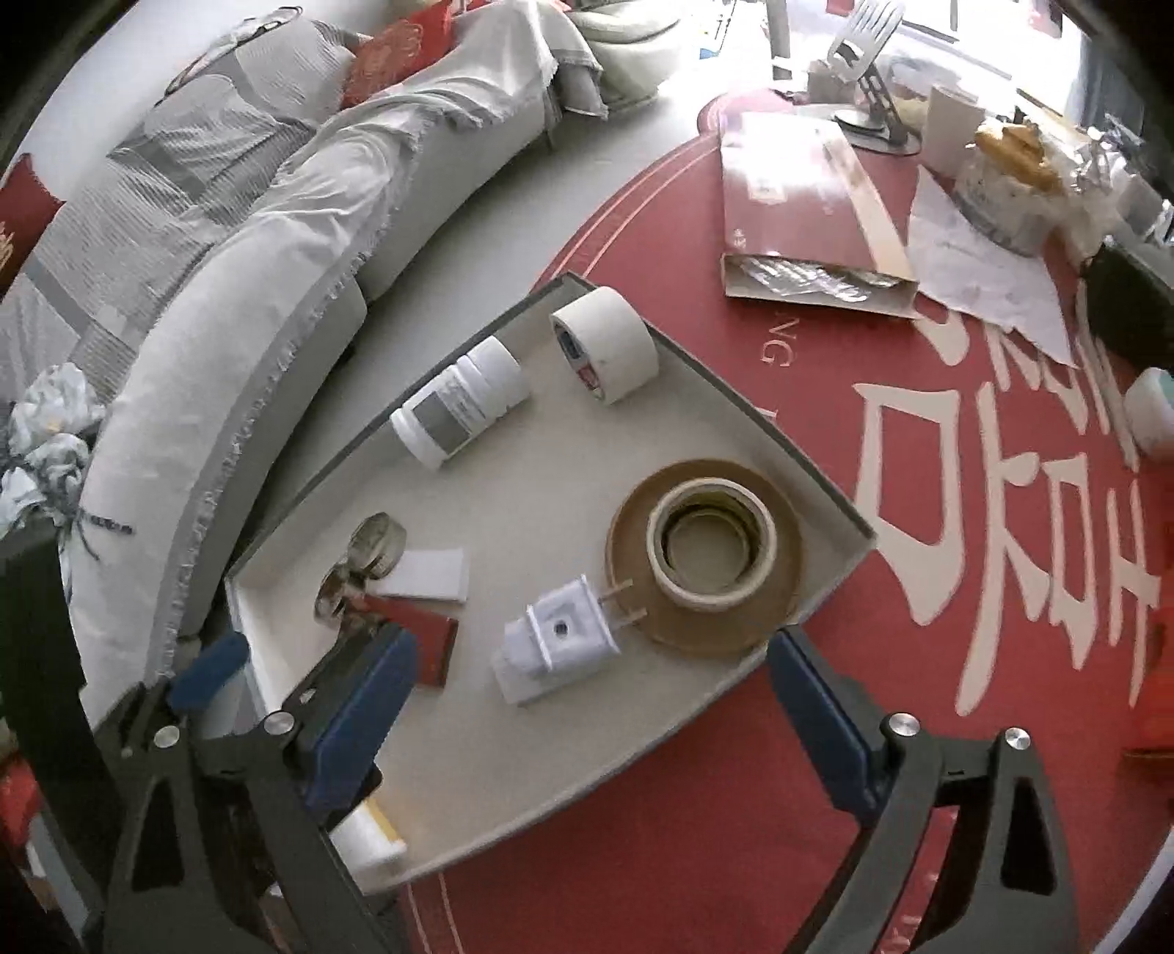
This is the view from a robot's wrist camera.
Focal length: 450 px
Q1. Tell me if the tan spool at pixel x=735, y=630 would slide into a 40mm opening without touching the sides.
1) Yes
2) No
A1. 2

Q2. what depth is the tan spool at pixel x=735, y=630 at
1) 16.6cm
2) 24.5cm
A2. 1

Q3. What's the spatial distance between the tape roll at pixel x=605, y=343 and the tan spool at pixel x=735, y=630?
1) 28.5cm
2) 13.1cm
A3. 2

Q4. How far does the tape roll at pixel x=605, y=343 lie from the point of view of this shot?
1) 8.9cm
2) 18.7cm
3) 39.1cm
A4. 2

